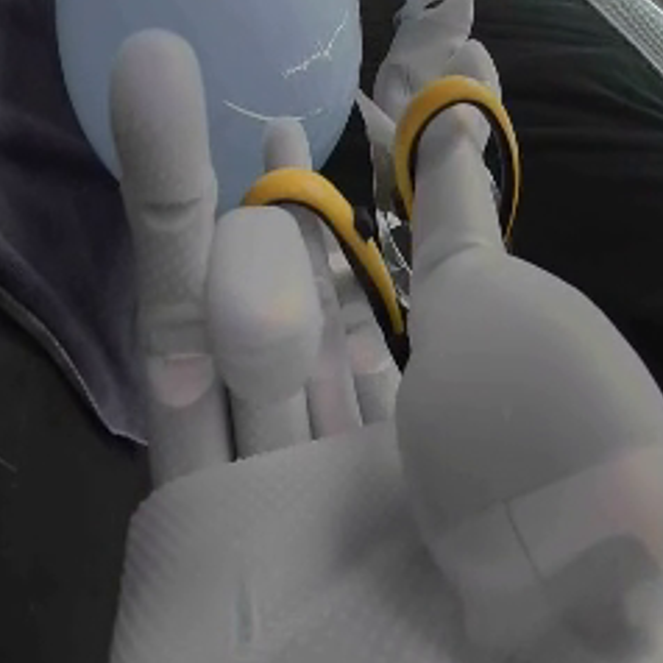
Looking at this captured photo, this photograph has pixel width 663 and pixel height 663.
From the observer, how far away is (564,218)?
0.851 metres

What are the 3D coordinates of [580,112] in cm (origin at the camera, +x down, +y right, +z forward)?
(-60.1, 85.2, 100.7)

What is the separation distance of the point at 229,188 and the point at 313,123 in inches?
2.02

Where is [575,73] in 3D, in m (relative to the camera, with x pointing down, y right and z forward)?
(-0.803, 0.931, 1.101)

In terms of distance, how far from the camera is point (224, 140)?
0.171 metres

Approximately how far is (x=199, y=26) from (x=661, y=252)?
1.144 m

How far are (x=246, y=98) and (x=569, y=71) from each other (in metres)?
1.528

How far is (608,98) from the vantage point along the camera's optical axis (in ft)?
3.355

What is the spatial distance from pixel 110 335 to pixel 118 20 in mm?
145

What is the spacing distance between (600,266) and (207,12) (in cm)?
97.4

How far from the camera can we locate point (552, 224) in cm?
85.0

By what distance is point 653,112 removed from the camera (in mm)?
970

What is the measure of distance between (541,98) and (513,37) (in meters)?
0.392

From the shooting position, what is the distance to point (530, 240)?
83.9 cm

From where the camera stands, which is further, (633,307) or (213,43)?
(633,307)

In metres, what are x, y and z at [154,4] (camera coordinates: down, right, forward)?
(-0.108, -0.087, 0.135)

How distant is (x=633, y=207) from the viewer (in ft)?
2.715

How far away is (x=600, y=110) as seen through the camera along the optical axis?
1.007m

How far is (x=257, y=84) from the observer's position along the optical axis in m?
0.162
